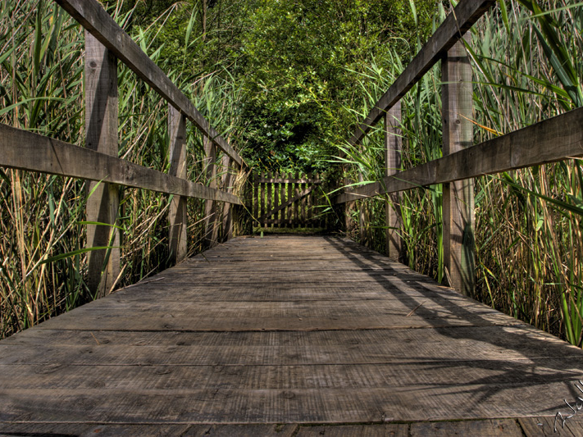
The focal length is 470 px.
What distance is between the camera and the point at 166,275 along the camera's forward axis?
2.69 metres

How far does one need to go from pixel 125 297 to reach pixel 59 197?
0.50m

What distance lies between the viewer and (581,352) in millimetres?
1204

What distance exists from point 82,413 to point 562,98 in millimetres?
1491

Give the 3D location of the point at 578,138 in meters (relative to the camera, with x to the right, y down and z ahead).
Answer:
(0.64, -0.18, 1.06)

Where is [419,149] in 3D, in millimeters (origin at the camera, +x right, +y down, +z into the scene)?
(815, -439, 3017)

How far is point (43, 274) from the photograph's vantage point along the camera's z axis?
1.63 meters

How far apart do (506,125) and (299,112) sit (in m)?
6.86

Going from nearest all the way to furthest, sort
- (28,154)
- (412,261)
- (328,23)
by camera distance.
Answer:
(28,154) → (412,261) → (328,23)

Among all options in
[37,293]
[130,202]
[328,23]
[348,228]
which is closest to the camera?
[37,293]

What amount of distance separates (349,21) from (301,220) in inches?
142

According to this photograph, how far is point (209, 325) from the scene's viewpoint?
159 centimetres

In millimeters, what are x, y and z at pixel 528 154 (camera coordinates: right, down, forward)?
(641, -173, 1285)

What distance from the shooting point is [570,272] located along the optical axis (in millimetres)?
1292

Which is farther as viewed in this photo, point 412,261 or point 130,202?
point 412,261

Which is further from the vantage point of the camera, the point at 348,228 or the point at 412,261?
the point at 348,228

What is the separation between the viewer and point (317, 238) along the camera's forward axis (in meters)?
6.47

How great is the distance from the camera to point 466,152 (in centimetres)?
181

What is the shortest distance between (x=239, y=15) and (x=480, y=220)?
10291 mm

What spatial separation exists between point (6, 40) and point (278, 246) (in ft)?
11.9

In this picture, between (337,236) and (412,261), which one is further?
(337,236)

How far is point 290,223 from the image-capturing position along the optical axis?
910cm

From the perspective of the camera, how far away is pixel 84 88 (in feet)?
6.27
